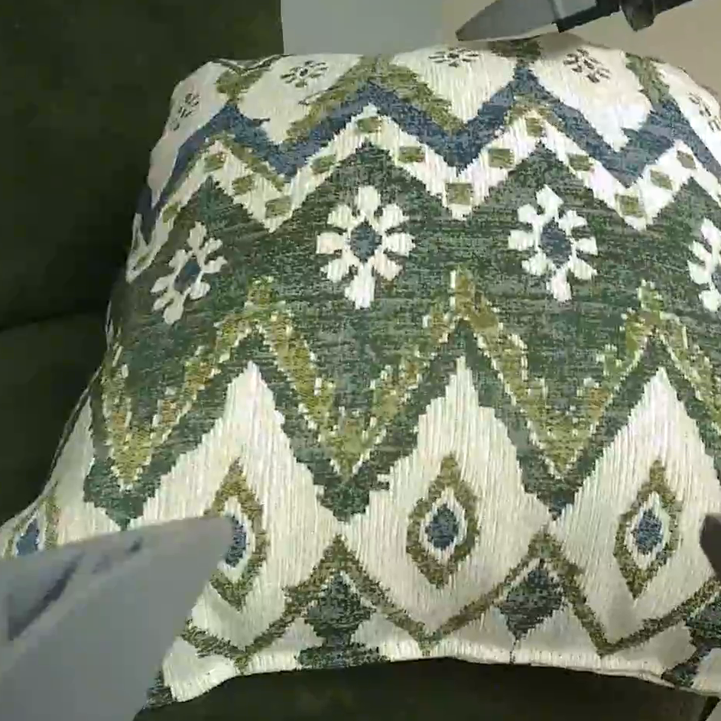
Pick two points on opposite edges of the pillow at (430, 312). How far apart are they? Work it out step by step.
Physical size ≈ 31.6 cm
Edges: (430, 48), (431, 658)
Size in the image = √((431 - 430)² + (658 - 48)²) = 610 px
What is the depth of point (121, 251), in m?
0.634
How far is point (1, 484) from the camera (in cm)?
40.5
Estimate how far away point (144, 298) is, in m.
0.334
